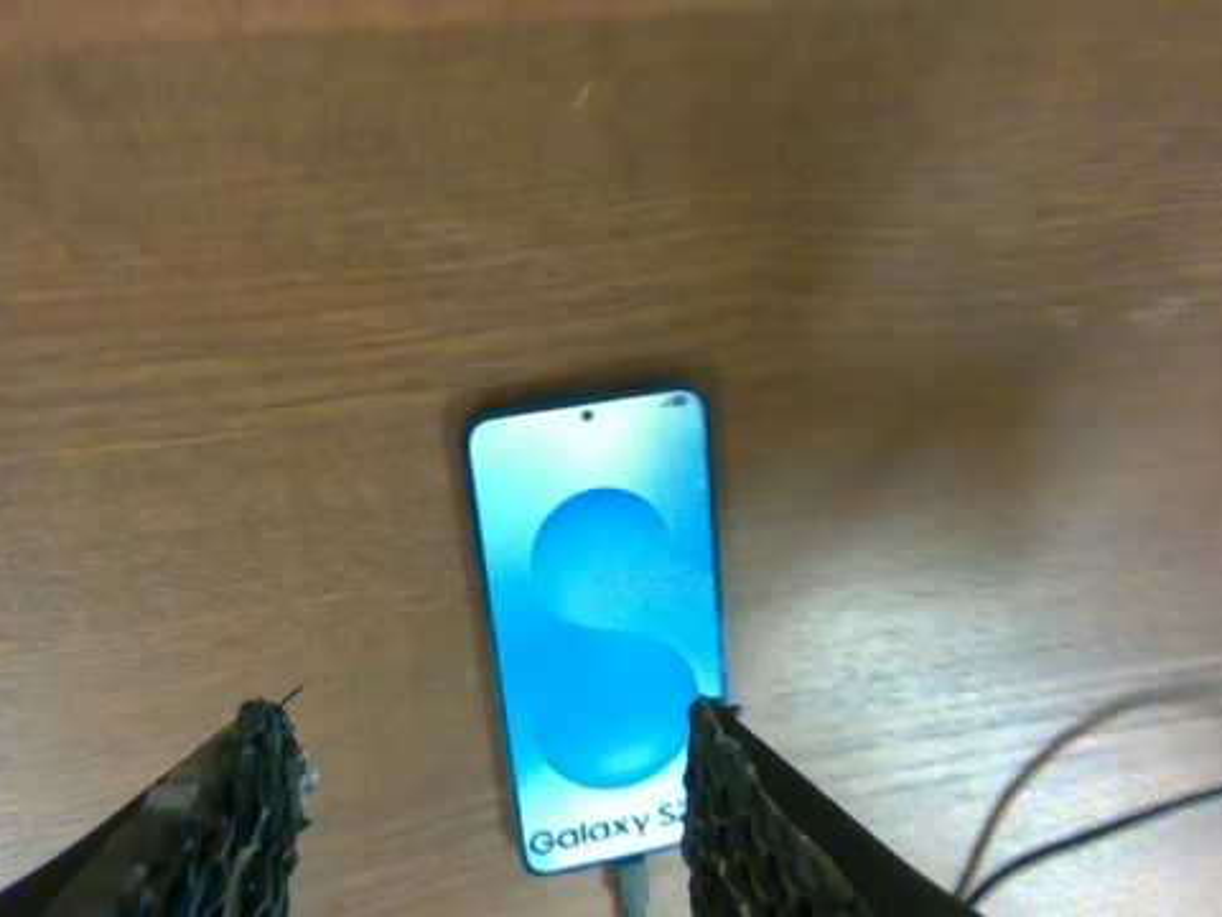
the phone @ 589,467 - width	7 cm
